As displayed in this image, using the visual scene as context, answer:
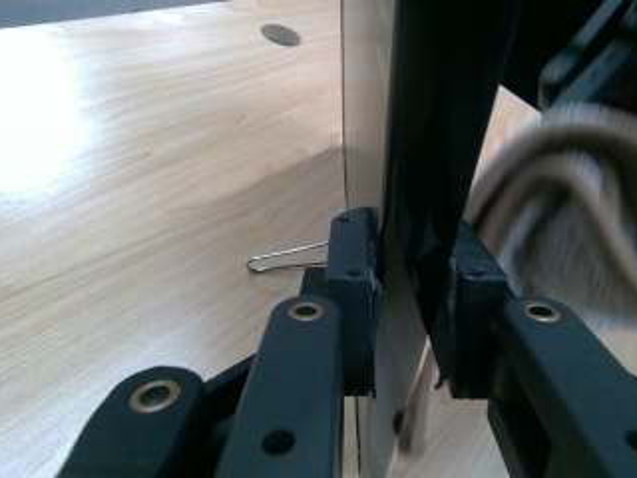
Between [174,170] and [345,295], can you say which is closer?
[345,295]

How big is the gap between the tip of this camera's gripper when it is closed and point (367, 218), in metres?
0.011

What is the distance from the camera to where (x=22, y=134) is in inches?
12.85

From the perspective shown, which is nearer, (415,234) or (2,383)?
(415,234)

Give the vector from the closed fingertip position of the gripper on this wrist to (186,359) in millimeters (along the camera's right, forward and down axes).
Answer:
(-94, 145, 67)

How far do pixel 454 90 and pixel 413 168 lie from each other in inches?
0.56

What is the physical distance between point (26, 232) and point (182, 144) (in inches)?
5.12

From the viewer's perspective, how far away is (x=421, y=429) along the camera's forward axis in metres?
0.260

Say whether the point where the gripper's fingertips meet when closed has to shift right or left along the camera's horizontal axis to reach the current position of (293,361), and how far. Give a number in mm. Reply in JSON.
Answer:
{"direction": "left", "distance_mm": 22}

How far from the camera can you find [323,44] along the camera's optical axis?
537 mm

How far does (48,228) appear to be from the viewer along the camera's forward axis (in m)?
0.285

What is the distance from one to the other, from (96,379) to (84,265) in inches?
2.92

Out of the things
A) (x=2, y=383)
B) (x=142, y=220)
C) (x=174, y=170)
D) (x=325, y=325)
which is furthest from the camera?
(x=174, y=170)

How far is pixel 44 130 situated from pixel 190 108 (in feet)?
0.368

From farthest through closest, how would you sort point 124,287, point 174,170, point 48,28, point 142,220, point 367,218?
point 48,28 → point 174,170 → point 142,220 → point 124,287 → point 367,218

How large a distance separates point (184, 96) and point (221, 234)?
160mm

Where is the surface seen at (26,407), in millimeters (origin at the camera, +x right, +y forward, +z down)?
(-142, 222, 82)

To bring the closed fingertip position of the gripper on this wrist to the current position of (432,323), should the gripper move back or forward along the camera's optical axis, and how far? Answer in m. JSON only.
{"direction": "back", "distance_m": 0.023}

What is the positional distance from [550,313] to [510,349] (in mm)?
10

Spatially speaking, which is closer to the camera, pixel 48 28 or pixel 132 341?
pixel 132 341

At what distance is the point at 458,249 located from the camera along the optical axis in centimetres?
8.7

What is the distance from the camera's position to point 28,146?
0.321 metres

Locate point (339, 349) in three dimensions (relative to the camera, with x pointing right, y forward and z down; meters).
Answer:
(0.003, 0.067, 0.017)

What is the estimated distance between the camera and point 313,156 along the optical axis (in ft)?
1.303

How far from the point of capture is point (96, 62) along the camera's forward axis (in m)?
0.399

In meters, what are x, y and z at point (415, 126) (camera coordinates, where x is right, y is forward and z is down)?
(0.015, 0.065, -0.017)

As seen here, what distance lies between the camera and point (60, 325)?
0.250m
